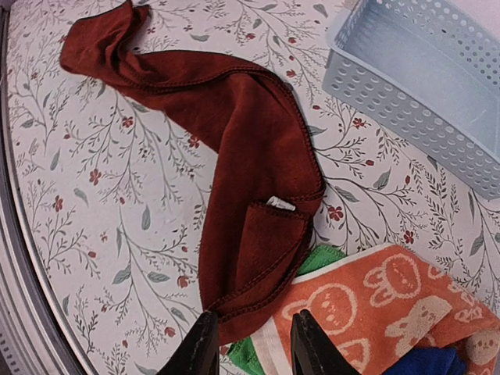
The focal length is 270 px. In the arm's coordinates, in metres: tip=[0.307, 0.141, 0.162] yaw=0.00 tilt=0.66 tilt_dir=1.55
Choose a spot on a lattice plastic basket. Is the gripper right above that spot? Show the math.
Lattice plastic basket: pixel (412, 62)
Going straight down, the gripper lands at: (252, 282)
Error right in the image: about 0.226 m
Error up in the image: about 0.254 m
Image right, in the arm's axes = (cos(yaw), sin(yaw)) = (cos(0.00), sin(0.00)) = (1.000, 0.000)
Image up, in the arm's axes = (-sin(yaw), cos(yaw)) = (0.000, 1.000)
Move = error right * image right + error up * image up = 0.226 * (1.000, 0.000) + 0.254 * (0.000, 1.000) = (0.226, 0.254) m
Target = tip + move = (0.307, 0.141) + (0.226, 0.254) = (0.533, 0.395) m
Length of the move = sqrt(0.226^2 + 0.254^2) = 0.340 m
Lined up (within 0.02 m)? 0.340 >= 0.02, so no
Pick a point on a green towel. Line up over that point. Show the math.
Green towel: pixel (242, 353)
Going straight down, the gripper lands at: (252, 282)
Error right in the image: about -0.011 m
Error up in the image: about -0.074 m
Image right, in the arm's axes = (cos(yaw), sin(yaw)) = (cos(0.00), sin(0.00)) = (1.000, 0.000)
Image up, in the arm's axes = (-sin(yaw), cos(yaw)) = (0.000, 1.000)
Move = error right * image right + error up * image up = -0.011 * (1.000, 0.000) + (-0.074) * (0.000, 1.000) = (-0.011, -0.074) m
Target = tip + move = (0.307, 0.141) + (-0.011, -0.074) = (0.296, 0.067) m
Length of the move = sqrt((-0.011)^2 + (-0.074)^2) = 0.075 m
Lined up before moving (within 0.02 m)? 0.075 >= 0.02, so no
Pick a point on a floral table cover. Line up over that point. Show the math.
Floral table cover: pixel (115, 181)
Going straight down, the gripper lands at: (252, 282)
Error right in the image: about -0.148 m
Error up in the image: about 0.098 m
Image right, in the arm's axes = (cos(yaw), sin(yaw)) = (cos(0.00), sin(0.00)) = (1.000, 0.000)
Image up, in the arm's axes = (-sin(yaw), cos(yaw)) = (0.000, 1.000)
Move = error right * image right + error up * image up = -0.148 * (1.000, 0.000) + 0.098 * (0.000, 1.000) = (-0.148, 0.098) m
Target = tip + move = (0.307, 0.141) + (-0.148, 0.098) = (0.159, 0.239) m
Length of the move = sqrt((-0.148)^2 + 0.098^2) = 0.178 m
Lined up before moving (within 0.02 m)? 0.178 >= 0.02, so no
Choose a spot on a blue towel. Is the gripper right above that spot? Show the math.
Blue towel: pixel (433, 361)
Going straight down, the gripper lands at: (252, 282)
Error right in the image: about 0.154 m
Error up in the image: about -0.087 m
Image right, in the arm's axes = (cos(yaw), sin(yaw)) = (cos(0.00), sin(0.00)) = (1.000, 0.000)
Image up, in the arm's axes = (-sin(yaw), cos(yaw)) = (0.000, 1.000)
Move = error right * image right + error up * image up = 0.154 * (1.000, 0.000) + (-0.087) * (0.000, 1.000) = (0.154, -0.087) m
Target = tip + move = (0.307, 0.141) + (0.154, -0.087) = (0.461, 0.054) m
Length of the move = sqrt(0.154^2 + (-0.087)^2) = 0.177 m
Lined up (within 0.02 m)? 0.177 >= 0.02, so no
